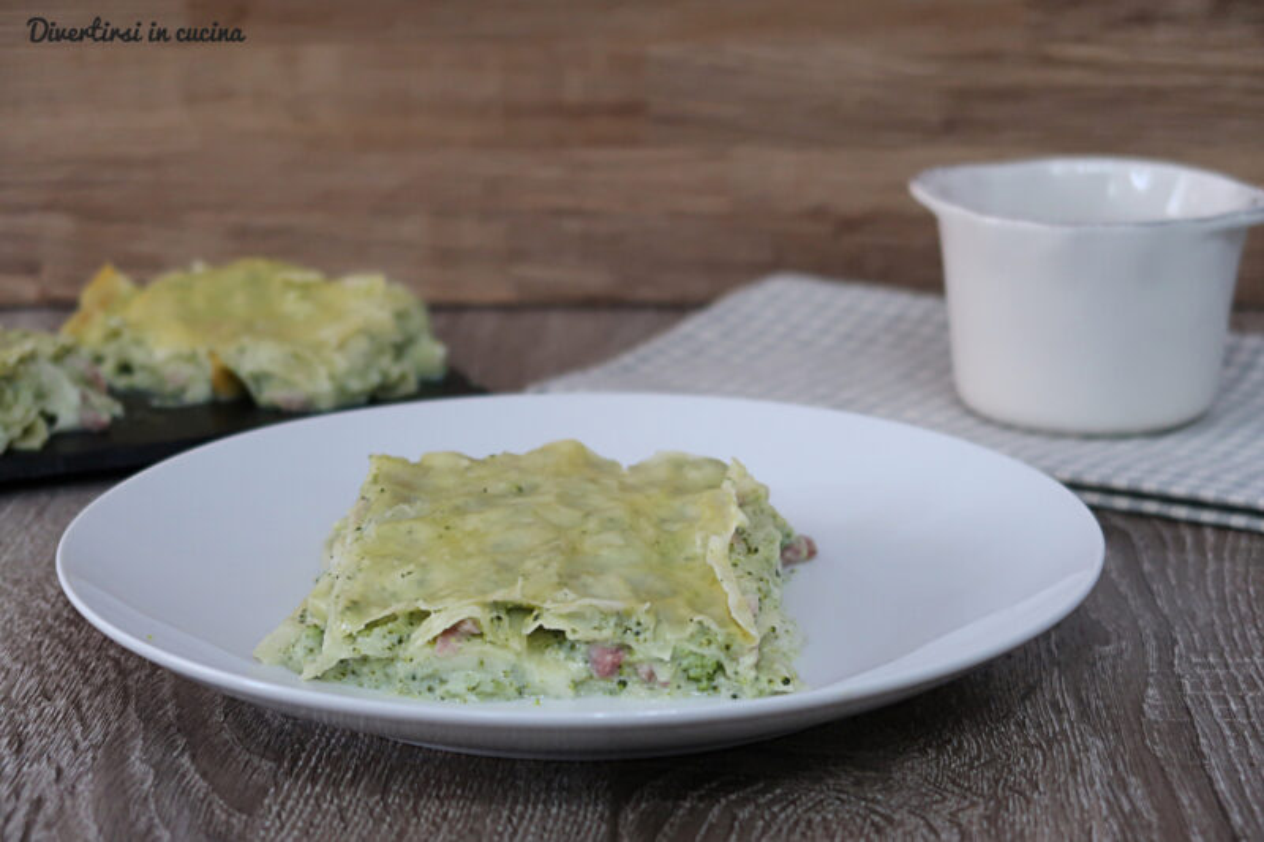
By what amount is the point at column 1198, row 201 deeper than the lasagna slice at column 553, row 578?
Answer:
approx. 0.257 m
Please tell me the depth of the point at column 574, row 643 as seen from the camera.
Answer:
approx. 0.551 m
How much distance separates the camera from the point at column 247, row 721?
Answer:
approx. 0.572 m
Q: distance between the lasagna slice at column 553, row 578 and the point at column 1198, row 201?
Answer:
approx. 0.355 m
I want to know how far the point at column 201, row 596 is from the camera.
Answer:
approx. 0.593 m
